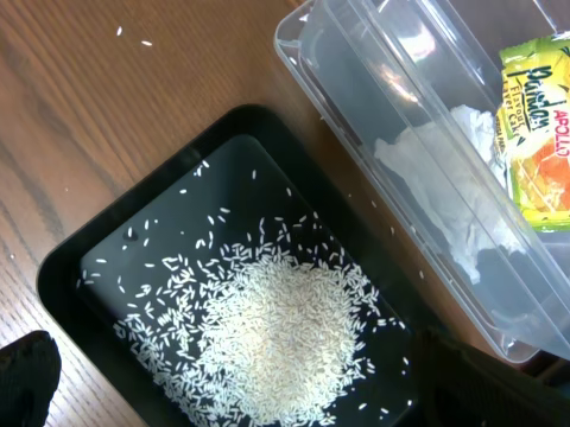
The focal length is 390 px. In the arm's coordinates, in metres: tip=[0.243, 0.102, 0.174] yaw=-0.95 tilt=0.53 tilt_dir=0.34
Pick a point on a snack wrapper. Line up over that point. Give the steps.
Snack wrapper: pixel (549, 128)
Where the gripper would land: (188, 274)
Error right in the picture ≈ 0.237 m
Error up in the picture ≈ 0.102 m
Picture right, in the arm's axes = (cos(yaw), sin(yaw)) = (cos(-0.95), sin(-0.95)) = (0.582, -0.813)
Picture up, in the arm's axes = (-sin(yaw), cos(yaw)) = (0.813, 0.582)
Move = error right * picture right + error up * picture up = 0.237 * (0.582, -0.813) + 0.102 * (0.813, 0.582) = (0.221, -0.133) m
New position = tip + move = (0.243, 0.102) + (0.221, -0.133) = (0.464, -0.031) m
Distance to move = sqrt(0.221^2 + (-0.133)^2) = 0.258 m
Lined up to begin with (within 0.02 m)? 0.258 >= 0.02, so no
